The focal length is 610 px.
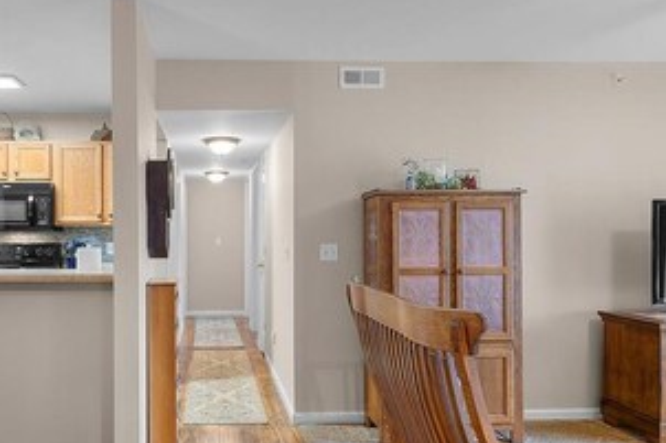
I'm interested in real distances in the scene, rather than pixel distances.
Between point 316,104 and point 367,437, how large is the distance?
2.22 metres

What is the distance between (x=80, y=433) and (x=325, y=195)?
7.20 feet

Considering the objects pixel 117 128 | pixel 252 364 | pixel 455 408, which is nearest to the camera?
pixel 455 408

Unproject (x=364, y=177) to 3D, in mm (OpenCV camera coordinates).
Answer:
(182, -297, 4309)

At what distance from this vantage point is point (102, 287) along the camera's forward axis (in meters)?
2.97

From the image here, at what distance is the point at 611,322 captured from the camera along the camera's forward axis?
14.4 ft

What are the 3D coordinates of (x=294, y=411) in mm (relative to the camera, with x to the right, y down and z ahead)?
(-286, 1291, 4119)

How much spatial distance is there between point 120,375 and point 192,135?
2.68 metres

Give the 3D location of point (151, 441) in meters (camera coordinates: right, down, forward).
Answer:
(-1.00, 1.21, 3.18)

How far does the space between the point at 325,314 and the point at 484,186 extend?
139 cm

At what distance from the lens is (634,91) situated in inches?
184

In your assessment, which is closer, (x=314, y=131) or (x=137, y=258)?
(x=137, y=258)

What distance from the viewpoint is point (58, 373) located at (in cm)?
295

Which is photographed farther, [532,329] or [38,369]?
[532,329]

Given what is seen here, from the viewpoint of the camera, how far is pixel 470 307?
3792 mm

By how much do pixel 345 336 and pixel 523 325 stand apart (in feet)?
4.02

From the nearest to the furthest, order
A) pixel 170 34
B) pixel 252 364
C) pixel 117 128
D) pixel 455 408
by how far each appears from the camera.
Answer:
pixel 455 408 → pixel 117 128 → pixel 170 34 → pixel 252 364

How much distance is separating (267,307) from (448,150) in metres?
2.60

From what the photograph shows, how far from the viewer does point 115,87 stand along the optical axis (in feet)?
9.35

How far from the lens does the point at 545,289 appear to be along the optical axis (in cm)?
450

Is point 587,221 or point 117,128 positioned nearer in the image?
point 117,128

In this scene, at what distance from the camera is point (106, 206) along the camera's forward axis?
513 centimetres

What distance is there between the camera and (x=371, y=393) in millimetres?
4047
